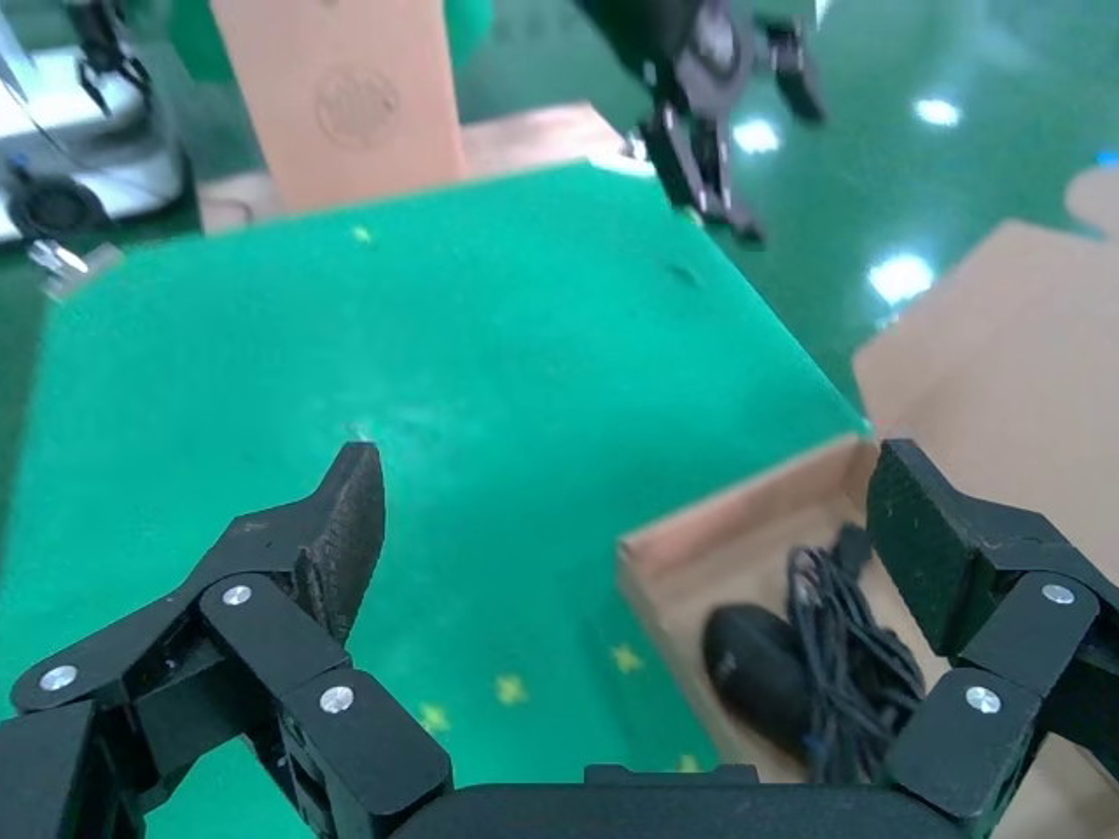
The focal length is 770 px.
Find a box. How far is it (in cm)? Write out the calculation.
Location: (343, 69)
Opposite edges: (248, 107), (451, 80)
Span in the image = sqrt((451 - 248)^2 + (107 - 80)^2) = 205 px
Actual span: about 36.1 cm
Distance from the camera = focal length * actual span / span in the image = 770 * 36.1 / 205 = 135.6 cm
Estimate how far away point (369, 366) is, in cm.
58.6
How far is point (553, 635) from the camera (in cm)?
44.0
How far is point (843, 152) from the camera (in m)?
1.737
